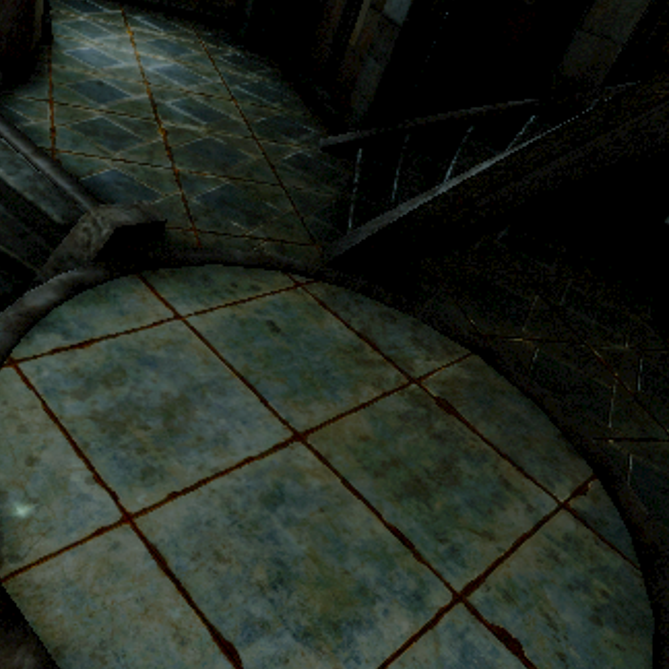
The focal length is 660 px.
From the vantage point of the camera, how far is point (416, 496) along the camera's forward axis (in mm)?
3260

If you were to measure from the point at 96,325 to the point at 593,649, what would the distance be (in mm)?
2752

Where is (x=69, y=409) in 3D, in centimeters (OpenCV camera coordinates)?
(-122, 35, 285)

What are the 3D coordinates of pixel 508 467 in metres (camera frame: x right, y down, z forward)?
(0.90, 0.72, 3.71)

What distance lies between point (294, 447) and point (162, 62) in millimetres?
5569

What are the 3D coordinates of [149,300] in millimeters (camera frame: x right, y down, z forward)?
(-1089, -193, 3713)

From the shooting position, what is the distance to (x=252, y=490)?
2.90 m

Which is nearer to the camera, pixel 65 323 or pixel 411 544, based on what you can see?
pixel 411 544

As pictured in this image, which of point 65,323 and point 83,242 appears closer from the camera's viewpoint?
point 65,323

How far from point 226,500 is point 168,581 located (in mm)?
480

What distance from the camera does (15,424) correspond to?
2.67 metres

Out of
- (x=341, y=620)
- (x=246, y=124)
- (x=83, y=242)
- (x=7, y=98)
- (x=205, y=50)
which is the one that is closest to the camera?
(x=341, y=620)

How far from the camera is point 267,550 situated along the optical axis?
8.78 ft

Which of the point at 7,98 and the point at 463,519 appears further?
the point at 7,98

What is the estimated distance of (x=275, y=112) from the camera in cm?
708

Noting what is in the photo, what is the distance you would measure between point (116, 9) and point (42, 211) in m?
5.51

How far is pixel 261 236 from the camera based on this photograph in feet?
15.7

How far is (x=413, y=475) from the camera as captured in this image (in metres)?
3.37

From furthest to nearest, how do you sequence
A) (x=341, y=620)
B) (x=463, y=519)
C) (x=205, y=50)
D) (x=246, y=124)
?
(x=205, y=50)
(x=246, y=124)
(x=463, y=519)
(x=341, y=620)

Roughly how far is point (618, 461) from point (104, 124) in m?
4.54

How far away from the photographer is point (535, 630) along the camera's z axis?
2893mm

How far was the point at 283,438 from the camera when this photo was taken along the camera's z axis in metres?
3.23

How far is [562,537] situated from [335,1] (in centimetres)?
667
